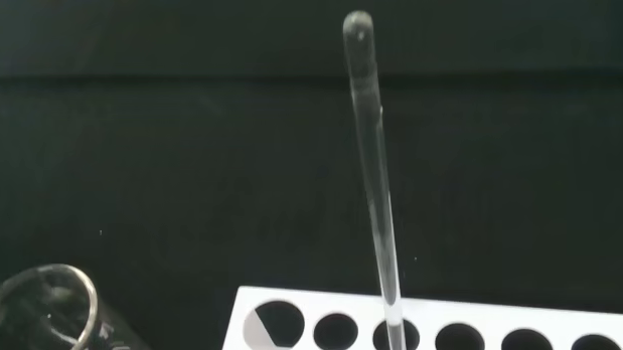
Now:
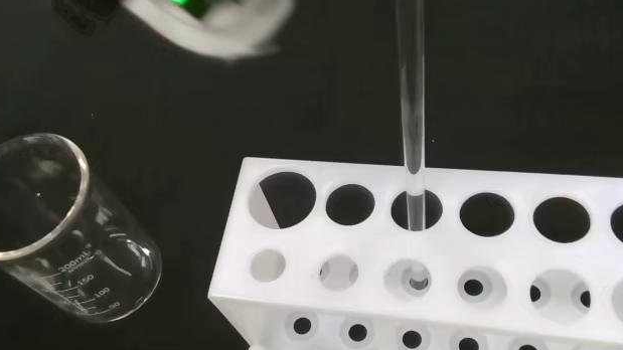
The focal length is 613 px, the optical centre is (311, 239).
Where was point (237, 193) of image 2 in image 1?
[232, 321]
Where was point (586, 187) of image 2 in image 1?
[548, 320]
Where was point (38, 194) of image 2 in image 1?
[49, 316]
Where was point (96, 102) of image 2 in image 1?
[104, 218]
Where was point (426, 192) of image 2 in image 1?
[404, 321]
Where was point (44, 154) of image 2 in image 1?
[56, 282]
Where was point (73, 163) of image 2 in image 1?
[82, 288]
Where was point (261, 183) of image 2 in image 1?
[255, 309]
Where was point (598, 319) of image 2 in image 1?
out of view
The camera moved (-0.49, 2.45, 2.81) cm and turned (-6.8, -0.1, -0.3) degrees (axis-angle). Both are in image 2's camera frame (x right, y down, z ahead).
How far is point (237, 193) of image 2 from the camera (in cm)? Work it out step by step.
Match in image 1: (232, 321)
Lens distortion: small
Without the rotation = (232, 321) rotated by (6.8, 0.1, 0.3) degrees = (234, 247)
Shift in y = 247 − 193 = 54 px
Pixels from centre = 247 − 239 = 8 px
Depth = (focal length × move down − pixels from centre × move ahead) ÷ shift = (613 × 2.45 − 8 × 2.81) ÷ 54 = (1501.85 − 22.48) ÷ 54 = 1479.37 ÷ 54 = 27.4 cm
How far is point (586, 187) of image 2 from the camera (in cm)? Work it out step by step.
Match in image 1: (548, 320)
Lens distortion: small
Without the rotation = (548, 320) rotated by (6.8, 0.1, 0.3) degrees = (547, 248)
Shift in y = 248 − 187 = 61 px
Pixels from centre = 248 − 239 = 9 px
Depth = (focal length × move down − pixels from centre × move ahead) ÷ shift = (613 × 2.45 − 9 × 2.81) ÷ 61 = (1501.85 − 25.29) ÷ 61 = 1476.56 ÷ 61 = 24.2 cm
